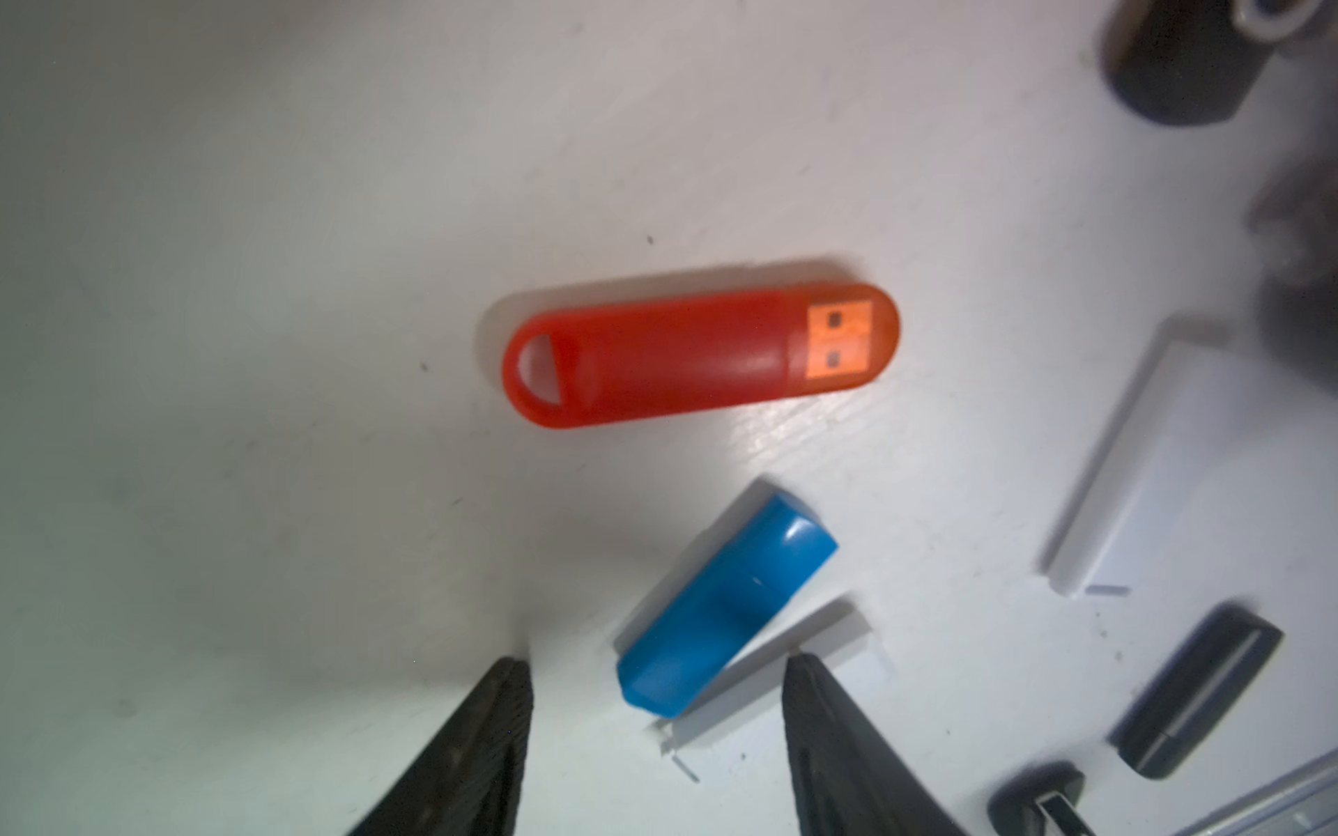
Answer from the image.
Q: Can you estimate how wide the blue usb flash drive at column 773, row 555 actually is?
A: 0.7 inches
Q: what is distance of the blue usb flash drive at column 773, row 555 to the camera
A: 3.6 inches
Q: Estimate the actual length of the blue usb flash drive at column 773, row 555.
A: 2.1 inches
